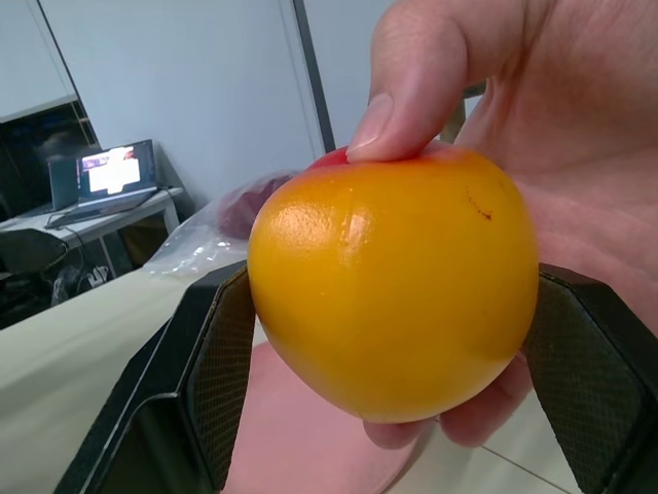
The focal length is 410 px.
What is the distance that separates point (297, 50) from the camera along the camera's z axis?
41.20 inches

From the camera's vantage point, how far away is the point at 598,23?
87mm

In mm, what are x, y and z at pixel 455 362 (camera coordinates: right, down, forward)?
(25, 22, 77)

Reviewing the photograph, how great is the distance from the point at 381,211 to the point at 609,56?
6.7 centimetres

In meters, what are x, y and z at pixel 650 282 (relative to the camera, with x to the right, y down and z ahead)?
(0.078, 0.008, 0.095)

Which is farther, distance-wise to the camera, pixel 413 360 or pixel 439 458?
pixel 439 458

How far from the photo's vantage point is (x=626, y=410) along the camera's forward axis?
60 millimetres

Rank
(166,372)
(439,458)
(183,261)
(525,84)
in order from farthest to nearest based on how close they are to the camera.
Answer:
(183,261) → (439,458) → (525,84) → (166,372)

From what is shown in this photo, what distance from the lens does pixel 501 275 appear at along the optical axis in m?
0.075

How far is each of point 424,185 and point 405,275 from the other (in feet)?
0.057

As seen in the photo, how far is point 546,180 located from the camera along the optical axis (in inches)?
4.44

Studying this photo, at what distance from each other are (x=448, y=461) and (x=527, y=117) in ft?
0.790

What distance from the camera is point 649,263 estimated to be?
0.097 metres

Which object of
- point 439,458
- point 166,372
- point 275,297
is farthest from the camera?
point 439,458

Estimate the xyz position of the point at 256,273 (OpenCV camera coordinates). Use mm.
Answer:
(-14, 6, 86)

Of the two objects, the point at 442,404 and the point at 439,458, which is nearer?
the point at 442,404

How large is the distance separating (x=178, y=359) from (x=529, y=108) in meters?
0.103

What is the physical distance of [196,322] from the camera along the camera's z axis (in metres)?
0.070

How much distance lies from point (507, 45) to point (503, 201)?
0.041 meters

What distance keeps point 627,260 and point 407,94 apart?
0.230 ft

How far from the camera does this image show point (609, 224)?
0.336ft

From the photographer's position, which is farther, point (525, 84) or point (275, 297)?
point (525, 84)

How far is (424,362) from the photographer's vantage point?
76 mm
